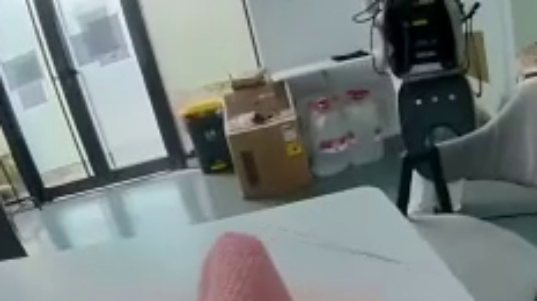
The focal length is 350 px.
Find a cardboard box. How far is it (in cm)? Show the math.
Position in the image: (262, 126)
Edges: (230, 144), (300, 127)
Size in the image = √((300 − 230)² + (144 − 127)²) = 72 px
Physical size ≈ 43.9 cm
Depth = focal length × physical size / size in the image = 350 × 43.9 / 72 = 213.4 cm
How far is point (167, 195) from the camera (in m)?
2.747
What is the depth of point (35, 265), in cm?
50.7
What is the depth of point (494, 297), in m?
0.544
